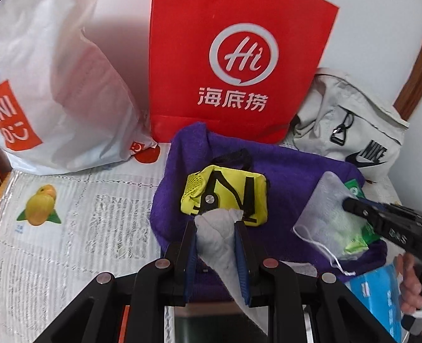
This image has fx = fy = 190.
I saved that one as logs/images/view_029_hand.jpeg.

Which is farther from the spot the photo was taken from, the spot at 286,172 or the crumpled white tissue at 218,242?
The spot at 286,172 is farther.
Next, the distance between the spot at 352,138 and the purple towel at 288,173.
Just about 148 millimeters.
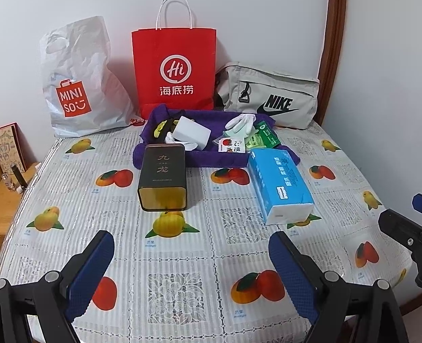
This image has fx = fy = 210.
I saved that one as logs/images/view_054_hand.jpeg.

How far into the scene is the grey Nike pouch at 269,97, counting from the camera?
585 millimeters or so.
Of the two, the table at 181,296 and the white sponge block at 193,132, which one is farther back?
The white sponge block is deeper.
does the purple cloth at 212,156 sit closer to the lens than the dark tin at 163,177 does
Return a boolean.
false
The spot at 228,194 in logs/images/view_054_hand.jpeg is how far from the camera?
I'd estimate 407 millimeters.
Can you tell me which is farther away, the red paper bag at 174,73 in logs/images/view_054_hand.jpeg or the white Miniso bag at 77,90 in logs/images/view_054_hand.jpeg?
The red paper bag is more distant.
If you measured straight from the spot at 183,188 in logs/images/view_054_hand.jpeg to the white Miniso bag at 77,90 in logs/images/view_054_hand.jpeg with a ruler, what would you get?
Somewhere around 366 millimeters.
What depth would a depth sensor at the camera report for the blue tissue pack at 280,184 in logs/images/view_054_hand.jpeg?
It's roughly 352 millimeters from the lens.
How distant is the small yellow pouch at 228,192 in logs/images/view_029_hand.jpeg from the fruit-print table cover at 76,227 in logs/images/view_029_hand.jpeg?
~197 millimeters
